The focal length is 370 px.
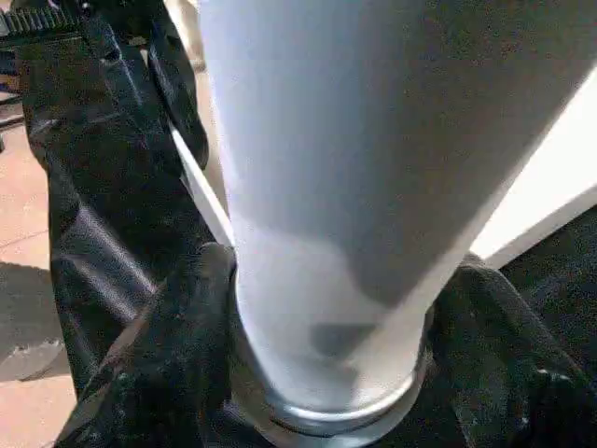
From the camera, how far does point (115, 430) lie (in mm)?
52

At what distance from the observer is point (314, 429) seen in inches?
3.34

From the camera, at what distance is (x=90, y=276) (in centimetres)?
16.6

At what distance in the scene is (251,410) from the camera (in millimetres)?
88

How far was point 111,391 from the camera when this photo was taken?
0.177 feet

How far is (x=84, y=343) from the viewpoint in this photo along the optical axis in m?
0.147

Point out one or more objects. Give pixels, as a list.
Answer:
- tube [326,187]

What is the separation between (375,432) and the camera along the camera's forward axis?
86 millimetres

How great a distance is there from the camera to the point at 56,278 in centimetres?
16.3
